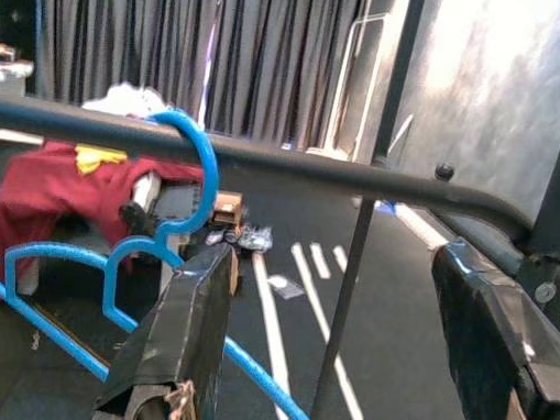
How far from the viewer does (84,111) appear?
0.640ft

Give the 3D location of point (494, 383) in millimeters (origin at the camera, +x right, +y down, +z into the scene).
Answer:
(35, 29, 73)

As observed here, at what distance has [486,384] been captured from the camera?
76 mm

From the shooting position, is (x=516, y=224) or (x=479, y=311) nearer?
(x=479, y=311)

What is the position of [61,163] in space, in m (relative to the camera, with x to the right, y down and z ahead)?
(-0.627, -0.134, 1.280)

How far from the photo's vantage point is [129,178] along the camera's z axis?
4.097 ft

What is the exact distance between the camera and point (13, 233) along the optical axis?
47.29 inches

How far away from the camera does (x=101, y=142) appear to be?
7.71 inches

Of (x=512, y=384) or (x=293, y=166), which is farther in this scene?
(x=293, y=166)

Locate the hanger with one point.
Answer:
(167, 252)

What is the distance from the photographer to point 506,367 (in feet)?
0.23

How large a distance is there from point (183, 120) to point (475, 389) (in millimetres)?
155

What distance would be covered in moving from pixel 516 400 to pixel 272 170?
158 millimetres

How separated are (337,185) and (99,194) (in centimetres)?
114.1

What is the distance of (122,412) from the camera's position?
64 mm

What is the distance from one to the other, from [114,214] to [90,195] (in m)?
0.10

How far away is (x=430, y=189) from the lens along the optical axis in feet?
0.78

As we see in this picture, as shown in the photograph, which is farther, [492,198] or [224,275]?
[492,198]
